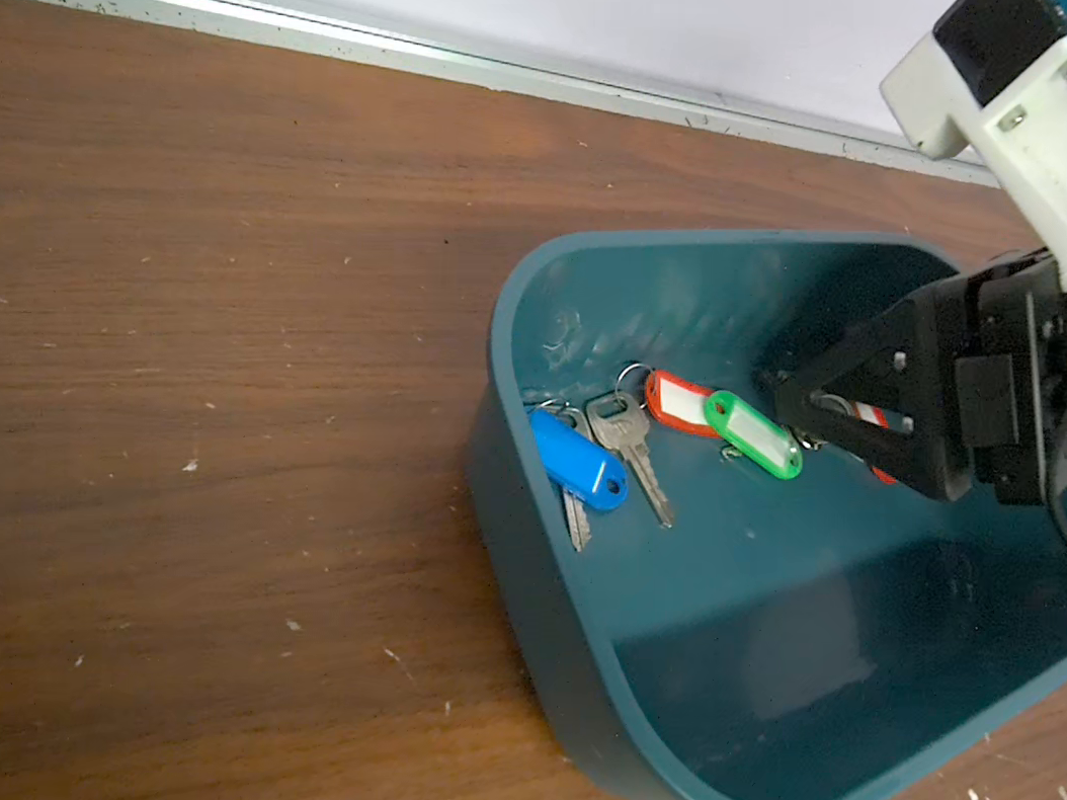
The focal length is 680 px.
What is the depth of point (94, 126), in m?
0.233
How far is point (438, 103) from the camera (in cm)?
30.9
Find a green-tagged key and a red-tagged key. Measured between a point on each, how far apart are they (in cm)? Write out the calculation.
Green-tagged key: pixel (734, 421), depth ≈ 28.0 cm
Red-tagged key: pixel (673, 396), depth ≈ 27.5 cm
Difference across the image ≈ 2.7 cm
Depth difference = 28.0 - 27.5 = 0.5 cm
Total distance = √(difference across the image² + depth difference²) = √(2.7² + 0.5²) = 2.7 cm
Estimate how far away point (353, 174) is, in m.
0.272
